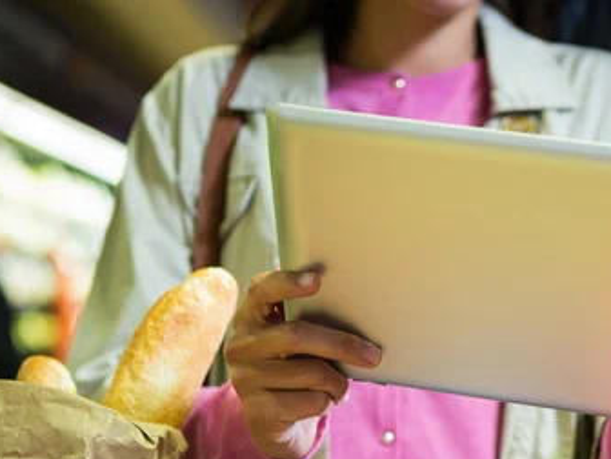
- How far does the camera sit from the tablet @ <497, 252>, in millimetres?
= 901
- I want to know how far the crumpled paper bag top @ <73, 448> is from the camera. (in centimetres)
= 93.3
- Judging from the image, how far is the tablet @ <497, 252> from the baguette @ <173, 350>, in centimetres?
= 24.2
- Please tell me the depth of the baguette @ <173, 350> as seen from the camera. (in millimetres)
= 1043
